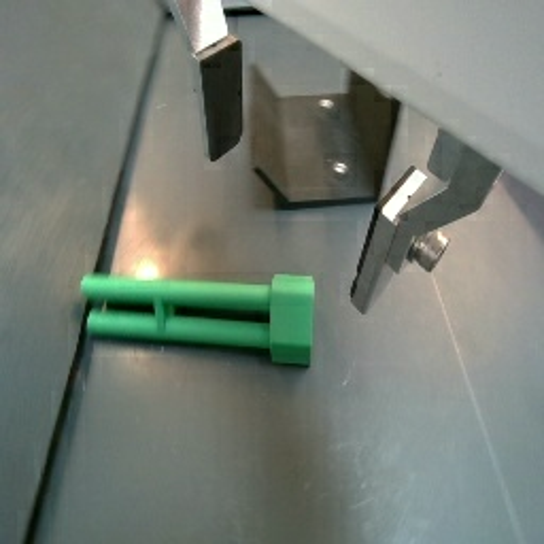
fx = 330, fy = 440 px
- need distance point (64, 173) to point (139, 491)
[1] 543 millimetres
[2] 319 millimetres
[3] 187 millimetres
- [3]
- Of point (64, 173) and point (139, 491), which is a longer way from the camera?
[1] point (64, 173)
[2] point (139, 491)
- [1]
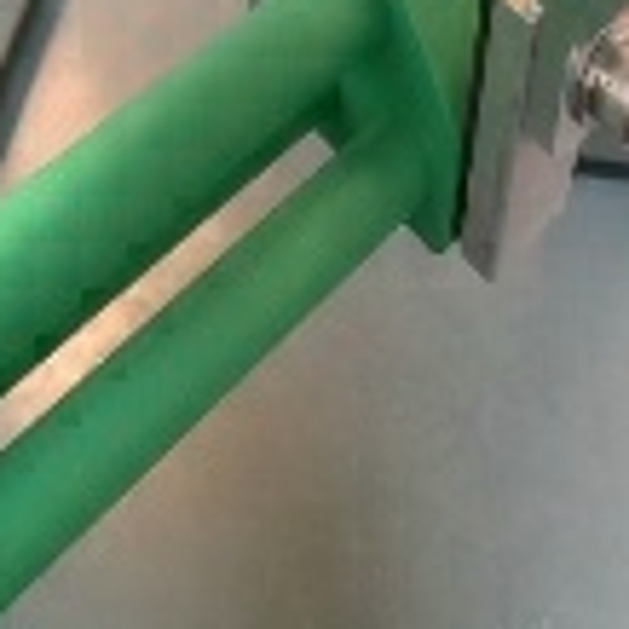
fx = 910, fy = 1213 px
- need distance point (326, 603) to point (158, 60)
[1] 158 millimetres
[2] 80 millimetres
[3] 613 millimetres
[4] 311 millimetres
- [1]
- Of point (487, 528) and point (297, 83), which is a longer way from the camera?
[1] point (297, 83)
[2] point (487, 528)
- [2]
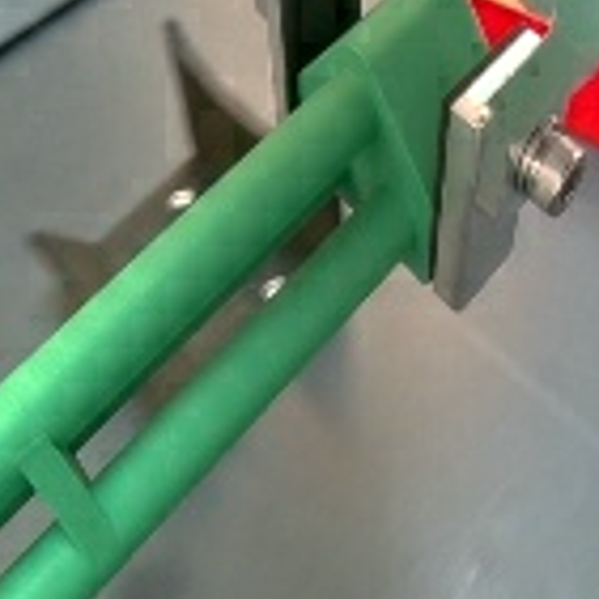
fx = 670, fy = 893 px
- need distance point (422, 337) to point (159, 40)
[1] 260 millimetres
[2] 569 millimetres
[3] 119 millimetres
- [1]
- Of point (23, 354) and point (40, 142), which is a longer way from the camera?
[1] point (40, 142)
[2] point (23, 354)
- [1]
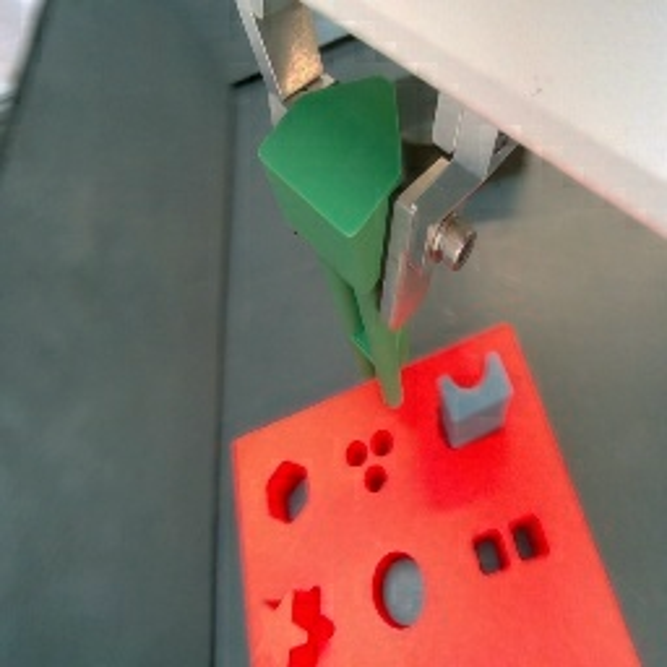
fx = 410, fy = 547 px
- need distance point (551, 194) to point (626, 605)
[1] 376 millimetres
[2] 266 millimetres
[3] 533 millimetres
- [2]
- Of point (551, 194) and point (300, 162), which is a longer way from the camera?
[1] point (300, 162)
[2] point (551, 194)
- [2]
